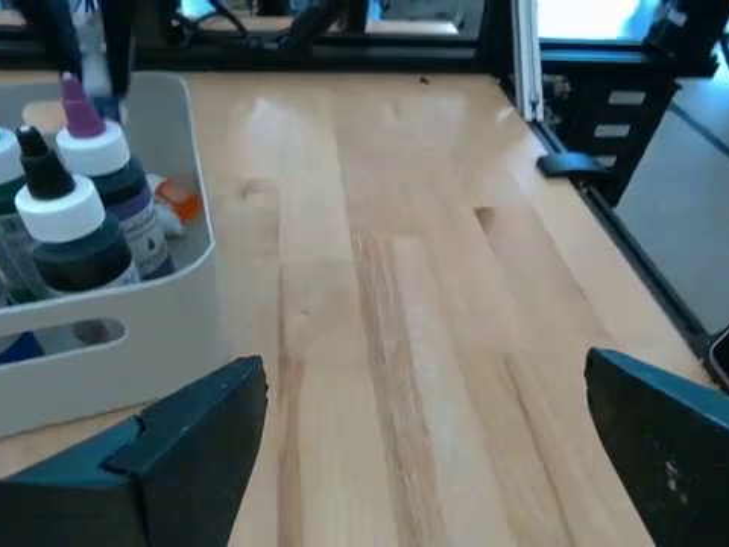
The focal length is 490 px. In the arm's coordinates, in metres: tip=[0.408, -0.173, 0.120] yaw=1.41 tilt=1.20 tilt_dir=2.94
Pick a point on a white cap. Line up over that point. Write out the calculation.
White cap: at (61, 219)
Spot straight below the gripper: below the image
Gap right in the image ~ -0.126 m
Gap up in the image ~ 0.082 m
Image right, in the arm's axes = (cos(yaw), sin(yaw)) = (cos(1.41), sin(1.41)) = (0.160, 0.987)
Image up, in the arm's axes = (-sin(yaw), cos(yaw)) = (-0.987, 0.160)
Move = gap right * image right + gap up * image up = -0.126 * (0.160, 0.987) + 0.082 * (-0.987, 0.160) = (-0.101, -0.111) m
Goal = tip + move = (0.408, -0.173) + (-0.101, -0.111) = (0.307, -0.284) m
Length of the move = sqrt((-0.101)**2 + (-0.111)**2) = 0.150 m
Lined up before moving (within 0.02 m)? 0.150 >= 0.02, so no
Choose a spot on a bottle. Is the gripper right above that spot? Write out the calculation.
Bottle: at (91, 145)
Spot straight below the gripper: below the image
Gap right in the image ~ -0.133 m
Gap up in the image ~ 0.129 m
Image right, in the arm's axes = (cos(yaw), sin(yaw)) = (cos(1.41), sin(1.41)) = (0.160, 0.987)
Image up, in the arm's axes = (-sin(yaw), cos(yaw)) = (-0.987, 0.160)
Move = gap right * image right + gap up * image up = -0.133 * (0.160, 0.987) + 0.129 * (-0.987, 0.160) = (-0.149, -0.111) m
Goal = tip + move = (0.408, -0.173) + (-0.149, -0.111) = (0.259, -0.284) m
Length of the move = sqrt((-0.149)**2 + (-0.111)**2) = 0.186 m
Lined up (within 0.02 m)? 0.186 >= 0.02, so no
